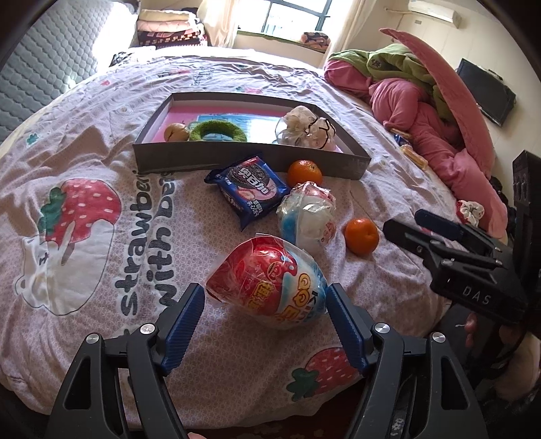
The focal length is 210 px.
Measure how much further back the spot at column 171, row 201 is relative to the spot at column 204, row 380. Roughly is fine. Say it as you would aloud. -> six centimetres
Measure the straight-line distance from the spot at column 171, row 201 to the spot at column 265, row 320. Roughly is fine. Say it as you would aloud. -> twelve centimetres
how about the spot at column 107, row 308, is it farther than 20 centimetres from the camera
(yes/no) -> no
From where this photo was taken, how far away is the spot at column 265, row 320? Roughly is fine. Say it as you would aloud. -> eleven centimetres
